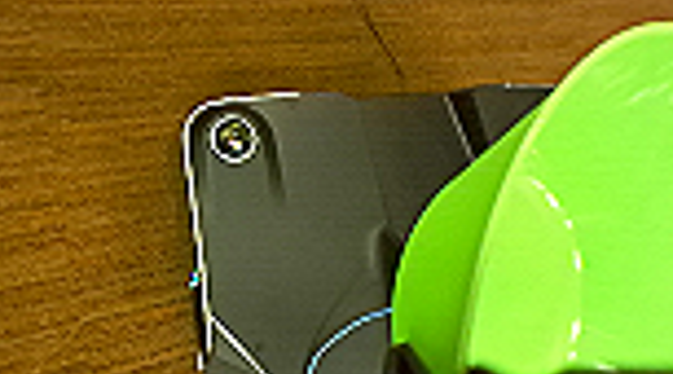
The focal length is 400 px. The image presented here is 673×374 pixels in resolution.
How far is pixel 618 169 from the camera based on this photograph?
0.162 metres

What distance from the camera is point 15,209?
606mm

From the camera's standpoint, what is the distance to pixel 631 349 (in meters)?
0.167

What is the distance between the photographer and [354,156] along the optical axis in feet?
1.680

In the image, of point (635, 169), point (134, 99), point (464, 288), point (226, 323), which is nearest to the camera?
point (464, 288)

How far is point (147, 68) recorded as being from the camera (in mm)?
671

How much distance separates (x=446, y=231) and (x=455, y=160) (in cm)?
49.2

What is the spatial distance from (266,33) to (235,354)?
1.963ft

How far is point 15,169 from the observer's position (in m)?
0.623

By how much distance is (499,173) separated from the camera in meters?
0.115

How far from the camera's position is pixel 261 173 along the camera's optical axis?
0.474 meters

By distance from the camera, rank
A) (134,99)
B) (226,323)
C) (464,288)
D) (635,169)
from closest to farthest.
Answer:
1. (464,288)
2. (635,169)
3. (226,323)
4. (134,99)

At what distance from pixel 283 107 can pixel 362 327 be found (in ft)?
0.933

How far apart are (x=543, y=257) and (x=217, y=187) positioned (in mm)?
365

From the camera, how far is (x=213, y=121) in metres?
0.469

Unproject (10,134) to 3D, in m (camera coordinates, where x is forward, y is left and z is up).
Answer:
(0.641, 0.511, 0.083)

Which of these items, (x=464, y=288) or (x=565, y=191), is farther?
(x=565, y=191)

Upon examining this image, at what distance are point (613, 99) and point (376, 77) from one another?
0.597 meters

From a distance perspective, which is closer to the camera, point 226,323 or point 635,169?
point 635,169

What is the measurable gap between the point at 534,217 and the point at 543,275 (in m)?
0.025

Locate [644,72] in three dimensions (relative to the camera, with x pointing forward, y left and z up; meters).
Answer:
(0.140, -0.110, 0.041)

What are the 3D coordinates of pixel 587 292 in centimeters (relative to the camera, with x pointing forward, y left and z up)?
(17.6, -11.3, -4.8)

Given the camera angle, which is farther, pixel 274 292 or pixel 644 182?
pixel 274 292
